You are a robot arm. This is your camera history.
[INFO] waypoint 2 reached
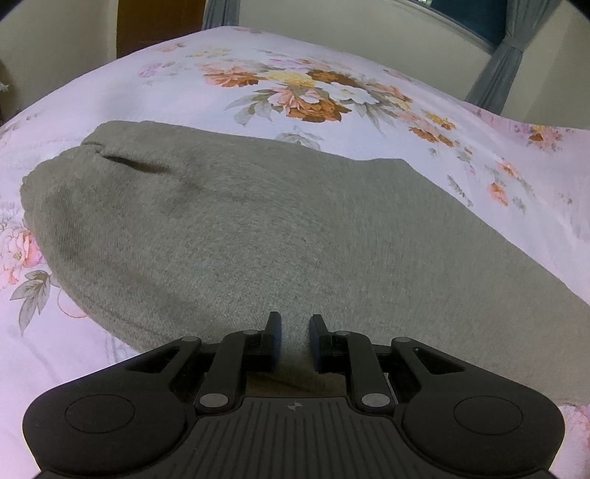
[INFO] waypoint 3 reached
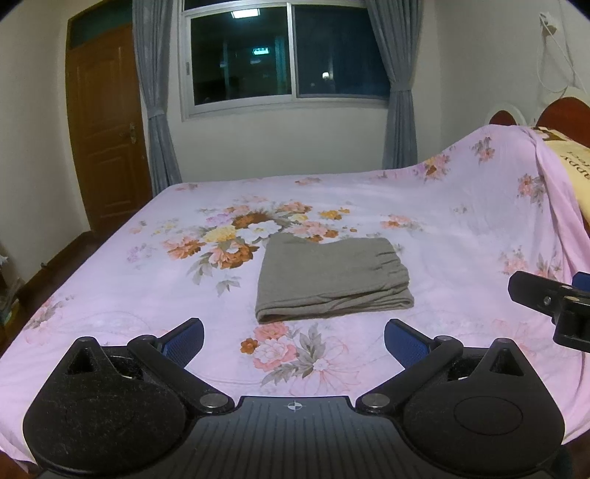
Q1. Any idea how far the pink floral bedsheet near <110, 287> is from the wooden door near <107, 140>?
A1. About 202.9 centimeters.

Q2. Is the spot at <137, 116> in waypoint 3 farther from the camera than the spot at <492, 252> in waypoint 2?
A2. Yes.

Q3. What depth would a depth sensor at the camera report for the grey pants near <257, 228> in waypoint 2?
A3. About 19.1 centimeters.

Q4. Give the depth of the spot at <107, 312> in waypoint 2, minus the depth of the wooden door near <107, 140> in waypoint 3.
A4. -170.3 centimeters.

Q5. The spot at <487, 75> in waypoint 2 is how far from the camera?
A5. About 121.6 centimeters.

